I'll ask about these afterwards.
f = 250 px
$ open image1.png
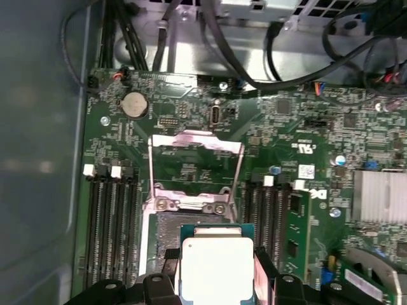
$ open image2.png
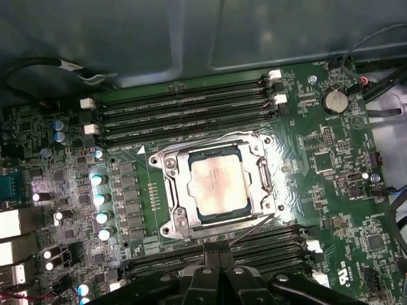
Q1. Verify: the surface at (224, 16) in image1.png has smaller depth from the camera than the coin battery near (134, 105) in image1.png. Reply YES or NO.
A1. YES

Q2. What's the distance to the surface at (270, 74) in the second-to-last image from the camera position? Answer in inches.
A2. About 8.8 inches

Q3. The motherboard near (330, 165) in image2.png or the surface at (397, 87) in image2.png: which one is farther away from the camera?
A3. The surface at (397, 87) in image2.png

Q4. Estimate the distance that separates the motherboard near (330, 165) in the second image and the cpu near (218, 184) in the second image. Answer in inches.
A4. About 3.9 inches

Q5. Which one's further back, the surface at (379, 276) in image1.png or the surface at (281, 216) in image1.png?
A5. The surface at (281, 216) in image1.png

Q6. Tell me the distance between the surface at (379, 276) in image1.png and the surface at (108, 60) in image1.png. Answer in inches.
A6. About 10.1 inches

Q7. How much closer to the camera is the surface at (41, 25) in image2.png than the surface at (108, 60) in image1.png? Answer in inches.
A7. 3.8 inches

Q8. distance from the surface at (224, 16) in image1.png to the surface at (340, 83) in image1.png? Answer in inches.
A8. About 5.6 inches

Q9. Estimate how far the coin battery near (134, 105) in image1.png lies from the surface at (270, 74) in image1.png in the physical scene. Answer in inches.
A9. About 4.8 inches

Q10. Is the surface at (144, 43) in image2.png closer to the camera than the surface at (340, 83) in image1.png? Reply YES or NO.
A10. YES

